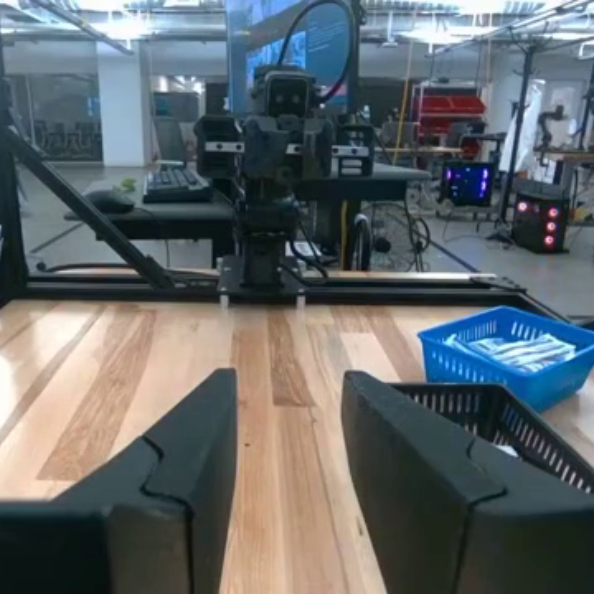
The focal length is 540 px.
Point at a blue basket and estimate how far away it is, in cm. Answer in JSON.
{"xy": [545, 386], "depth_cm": 44.7}
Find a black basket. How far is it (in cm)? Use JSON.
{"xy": [479, 406], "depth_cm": 41.7}
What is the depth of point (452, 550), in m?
0.063
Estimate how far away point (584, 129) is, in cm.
379.9
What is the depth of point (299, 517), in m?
0.347
